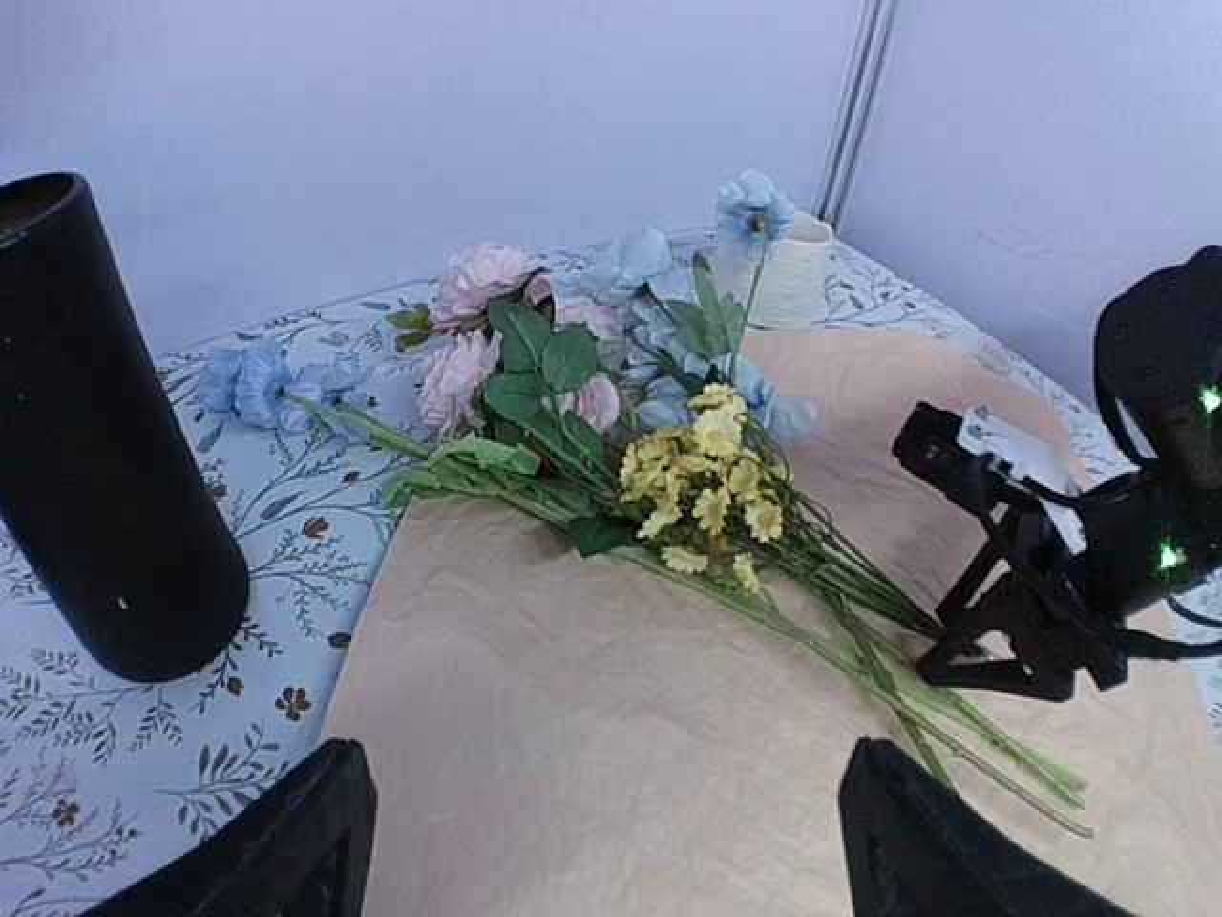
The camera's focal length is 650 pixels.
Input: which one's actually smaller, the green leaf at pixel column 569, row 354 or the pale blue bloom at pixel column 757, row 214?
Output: the green leaf
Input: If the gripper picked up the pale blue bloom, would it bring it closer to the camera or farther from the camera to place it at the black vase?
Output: closer
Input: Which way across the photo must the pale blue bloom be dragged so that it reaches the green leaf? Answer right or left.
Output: left
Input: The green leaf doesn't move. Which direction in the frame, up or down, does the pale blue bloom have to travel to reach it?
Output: down
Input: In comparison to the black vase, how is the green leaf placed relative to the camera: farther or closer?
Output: farther
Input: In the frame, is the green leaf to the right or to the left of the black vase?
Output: right
